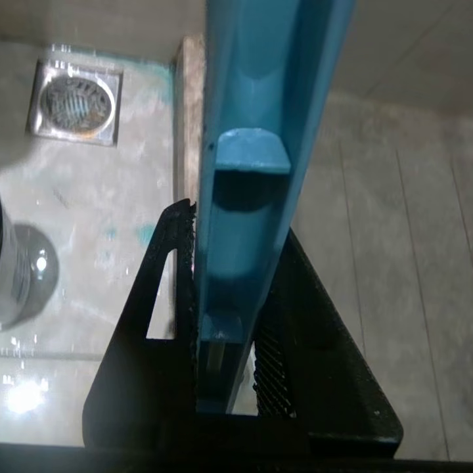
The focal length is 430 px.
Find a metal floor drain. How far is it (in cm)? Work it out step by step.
Pixel: (74, 109)
Edges: (32, 96), (117, 108)
Span in the image = √((117 - 32)² + (108 - 96)²) = 86 px
Physical span ≈ 9.4 cm
Depth = focal length · physical span / span in the image = 430 · 9.4 / 86 = 47.0 cm
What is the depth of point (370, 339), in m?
0.468
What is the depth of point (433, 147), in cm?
58.1
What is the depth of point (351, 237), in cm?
50.5
